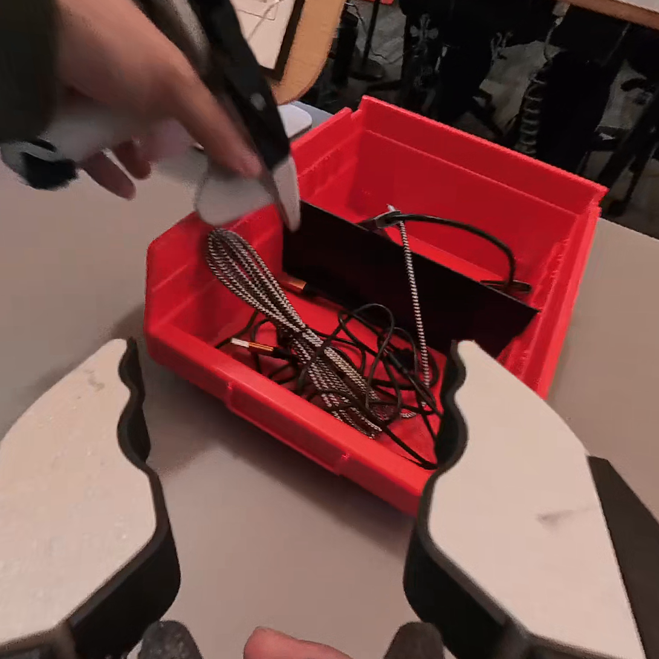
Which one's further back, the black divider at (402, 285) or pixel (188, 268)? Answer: The black divider at (402, 285)
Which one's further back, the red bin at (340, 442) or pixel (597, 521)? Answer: The red bin at (340, 442)
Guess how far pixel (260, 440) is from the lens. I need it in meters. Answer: 0.307m
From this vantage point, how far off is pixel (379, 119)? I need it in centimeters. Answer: 44.8cm
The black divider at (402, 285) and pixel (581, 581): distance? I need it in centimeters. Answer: 30.7cm
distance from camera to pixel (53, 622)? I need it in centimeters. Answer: 5.6cm
